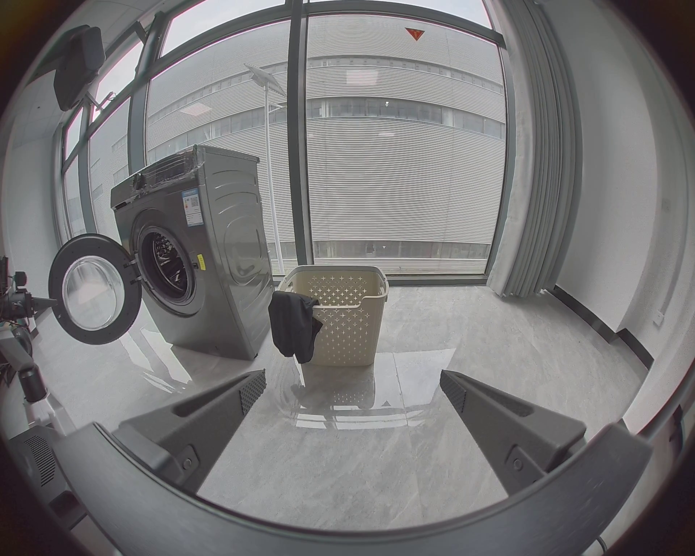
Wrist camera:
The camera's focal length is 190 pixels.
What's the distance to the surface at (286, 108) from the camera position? Looks like 85.4cm.
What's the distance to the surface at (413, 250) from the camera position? Looks like 131.4cm.
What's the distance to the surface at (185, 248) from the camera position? Looks like 50.2cm.
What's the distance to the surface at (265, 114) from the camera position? Looks like 86.4cm.
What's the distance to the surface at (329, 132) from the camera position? Looks like 95.6cm.
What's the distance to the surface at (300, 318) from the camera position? Looks like 55.4cm.
